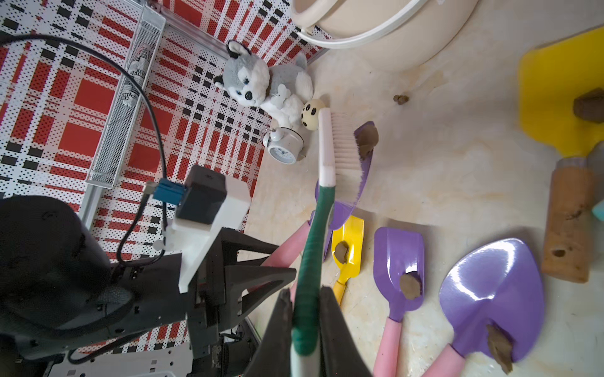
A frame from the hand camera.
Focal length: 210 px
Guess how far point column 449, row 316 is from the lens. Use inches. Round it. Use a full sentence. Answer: Point column 449, row 316 is at a depth of 9 in.
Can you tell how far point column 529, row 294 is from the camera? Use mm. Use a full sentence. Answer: The estimated depth of point column 529, row 294 from the camera is 172 mm.
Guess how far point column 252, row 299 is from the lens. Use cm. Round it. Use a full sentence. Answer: Point column 252, row 299 lies at roughly 22 cm from the camera.
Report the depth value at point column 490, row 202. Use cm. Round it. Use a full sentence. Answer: The z-distance from the camera to point column 490, row 202 is 22 cm.
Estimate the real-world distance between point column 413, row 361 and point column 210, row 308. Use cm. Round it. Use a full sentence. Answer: Measured point to point, point column 413, row 361 and point column 210, row 308 are 23 cm apart.
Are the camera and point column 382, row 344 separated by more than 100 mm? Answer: yes
